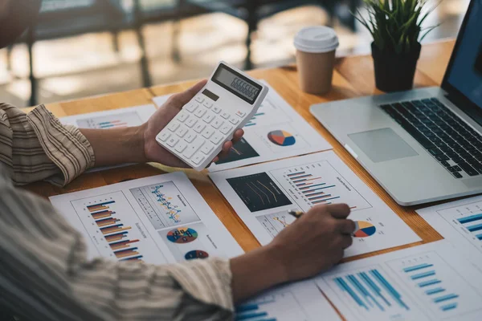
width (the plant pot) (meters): 0.08
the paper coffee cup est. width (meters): 0.07
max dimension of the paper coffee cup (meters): 0.13
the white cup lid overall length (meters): 0.08
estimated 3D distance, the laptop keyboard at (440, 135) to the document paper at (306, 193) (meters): 0.27
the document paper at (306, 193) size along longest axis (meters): 0.35
